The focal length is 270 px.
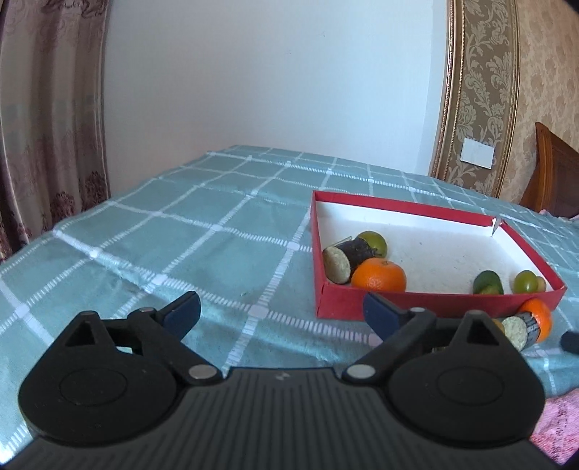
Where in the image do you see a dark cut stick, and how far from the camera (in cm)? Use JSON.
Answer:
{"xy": [345, 258], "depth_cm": 20.9}

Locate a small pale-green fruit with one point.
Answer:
(525, 281)

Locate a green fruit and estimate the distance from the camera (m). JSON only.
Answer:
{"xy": [374, 242], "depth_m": 0.234}

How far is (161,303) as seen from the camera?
0.181 metres

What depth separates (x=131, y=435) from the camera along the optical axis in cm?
3.5

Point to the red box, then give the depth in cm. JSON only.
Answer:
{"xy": [338, 302], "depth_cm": 17.7}

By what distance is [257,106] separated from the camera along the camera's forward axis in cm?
80.9

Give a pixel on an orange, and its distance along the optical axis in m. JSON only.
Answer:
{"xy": [378, 276], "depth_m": 0.182}

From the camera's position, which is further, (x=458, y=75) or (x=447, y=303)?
(x=458, y=75)

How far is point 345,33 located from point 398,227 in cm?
73.6

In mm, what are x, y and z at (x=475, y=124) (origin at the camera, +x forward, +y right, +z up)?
(729, 694, 376)

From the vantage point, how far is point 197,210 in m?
0.327

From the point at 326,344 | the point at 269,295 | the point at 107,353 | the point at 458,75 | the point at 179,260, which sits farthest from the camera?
the point at 458,75

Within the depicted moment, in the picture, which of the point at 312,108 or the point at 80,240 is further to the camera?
the point at 312,108

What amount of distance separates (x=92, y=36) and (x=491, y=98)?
4.815 feet

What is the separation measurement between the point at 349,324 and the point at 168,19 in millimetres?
1009

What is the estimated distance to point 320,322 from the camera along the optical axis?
0.601 ft

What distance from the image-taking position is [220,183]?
415 mm

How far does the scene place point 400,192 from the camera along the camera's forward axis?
48.7 cm

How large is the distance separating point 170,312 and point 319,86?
856 millimetres

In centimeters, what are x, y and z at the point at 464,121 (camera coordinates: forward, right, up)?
(72.8, 63.4, 37.5)

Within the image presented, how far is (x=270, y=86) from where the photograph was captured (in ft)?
2.563

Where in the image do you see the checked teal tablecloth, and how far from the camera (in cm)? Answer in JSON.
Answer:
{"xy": [188, 231], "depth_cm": 27.9}
